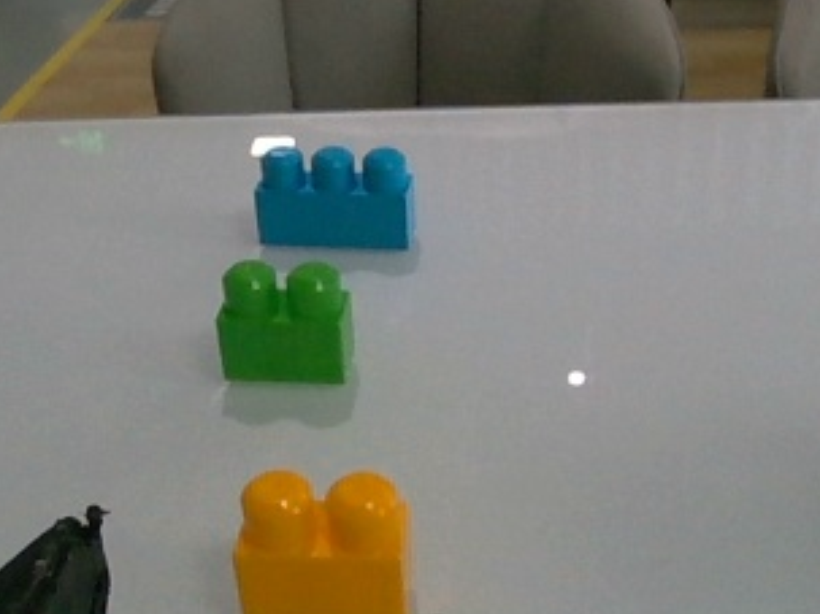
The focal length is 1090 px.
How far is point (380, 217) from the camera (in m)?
0.666
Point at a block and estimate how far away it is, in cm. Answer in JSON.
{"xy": [317, 561], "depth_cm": 40.2}
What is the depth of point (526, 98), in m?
1.051
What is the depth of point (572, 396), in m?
0.549
